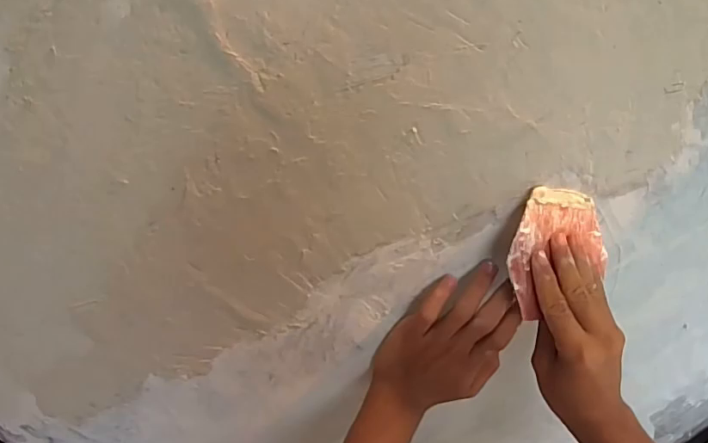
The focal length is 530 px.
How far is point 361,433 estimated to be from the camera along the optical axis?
40.3 cm

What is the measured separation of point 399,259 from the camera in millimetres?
408

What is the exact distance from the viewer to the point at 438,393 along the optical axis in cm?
43.7

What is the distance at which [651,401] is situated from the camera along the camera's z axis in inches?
24.21

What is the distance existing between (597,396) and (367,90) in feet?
0.89

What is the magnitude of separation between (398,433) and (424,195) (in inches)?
7.60

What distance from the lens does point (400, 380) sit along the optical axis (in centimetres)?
42.9

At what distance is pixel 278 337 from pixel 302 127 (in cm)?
18.7

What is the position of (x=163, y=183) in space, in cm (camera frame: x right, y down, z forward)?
(-12.9, -2.6, 33.9)

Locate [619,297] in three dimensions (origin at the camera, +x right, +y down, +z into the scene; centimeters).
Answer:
(26.4, 7.6, 47.6)

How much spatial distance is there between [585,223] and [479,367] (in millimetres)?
151

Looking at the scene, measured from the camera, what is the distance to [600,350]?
13.24 inches

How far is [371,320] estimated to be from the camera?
440 millimetres

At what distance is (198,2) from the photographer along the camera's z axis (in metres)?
0.28

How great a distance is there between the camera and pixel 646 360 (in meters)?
0.55

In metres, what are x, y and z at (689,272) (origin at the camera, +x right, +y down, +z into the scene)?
(0.350, 0.054, 0.474)
